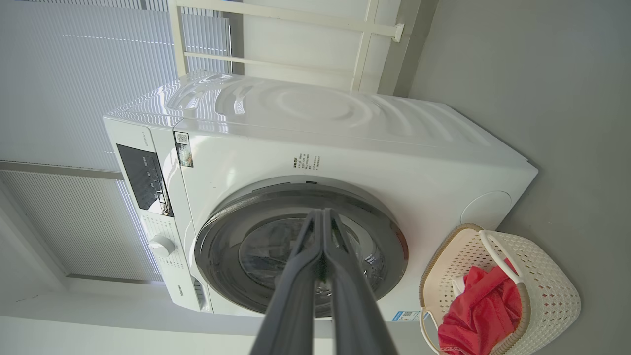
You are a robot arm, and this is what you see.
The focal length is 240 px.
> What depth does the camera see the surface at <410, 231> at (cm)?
51.2
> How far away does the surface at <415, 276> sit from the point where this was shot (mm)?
596
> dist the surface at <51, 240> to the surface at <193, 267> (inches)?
76.8
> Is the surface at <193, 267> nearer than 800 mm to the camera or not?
Yes.
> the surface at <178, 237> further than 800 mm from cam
No.
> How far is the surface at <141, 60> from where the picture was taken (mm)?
1095
